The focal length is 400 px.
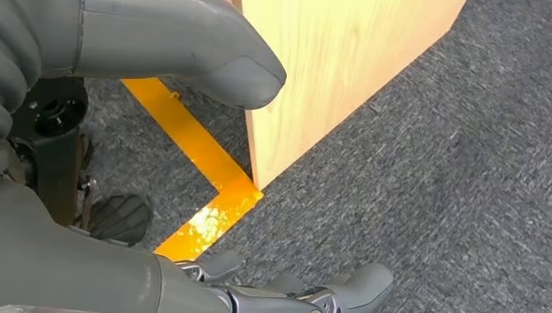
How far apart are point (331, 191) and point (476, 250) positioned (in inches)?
11.30

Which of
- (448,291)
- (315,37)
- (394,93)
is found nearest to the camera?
(315,37)

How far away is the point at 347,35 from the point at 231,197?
0.368 m

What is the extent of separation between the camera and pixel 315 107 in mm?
657

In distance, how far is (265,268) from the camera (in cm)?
70.5

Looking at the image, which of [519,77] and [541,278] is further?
[519,77]

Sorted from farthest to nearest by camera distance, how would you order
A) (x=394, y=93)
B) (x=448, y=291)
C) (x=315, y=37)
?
1. (x=394, y=93)
2. (x=448, y=291)
3. (x=315, y=37)

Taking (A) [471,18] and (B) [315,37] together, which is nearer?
(B) [315,37]

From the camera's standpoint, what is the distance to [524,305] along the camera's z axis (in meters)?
0.686

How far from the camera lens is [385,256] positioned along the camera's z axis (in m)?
0.718

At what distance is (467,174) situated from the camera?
0.789 m

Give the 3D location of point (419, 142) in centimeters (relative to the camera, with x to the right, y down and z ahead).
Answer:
(29.2, -2.7, 81.6)

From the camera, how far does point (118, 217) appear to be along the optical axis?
0.724 metres

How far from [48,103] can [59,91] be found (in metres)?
0.015

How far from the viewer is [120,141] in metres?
0.805

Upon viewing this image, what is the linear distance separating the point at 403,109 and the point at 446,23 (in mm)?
217

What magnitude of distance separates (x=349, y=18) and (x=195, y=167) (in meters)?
0.415

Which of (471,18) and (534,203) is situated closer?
(534,203)

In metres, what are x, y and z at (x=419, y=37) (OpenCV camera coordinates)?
(0.286, -0.236, 0.803)

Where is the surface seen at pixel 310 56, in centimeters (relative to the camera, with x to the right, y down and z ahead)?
(4.4, -12.5, 51.1)

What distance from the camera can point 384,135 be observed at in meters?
0.821

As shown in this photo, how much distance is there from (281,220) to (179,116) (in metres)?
0.301

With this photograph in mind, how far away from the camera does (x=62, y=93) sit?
0.371m
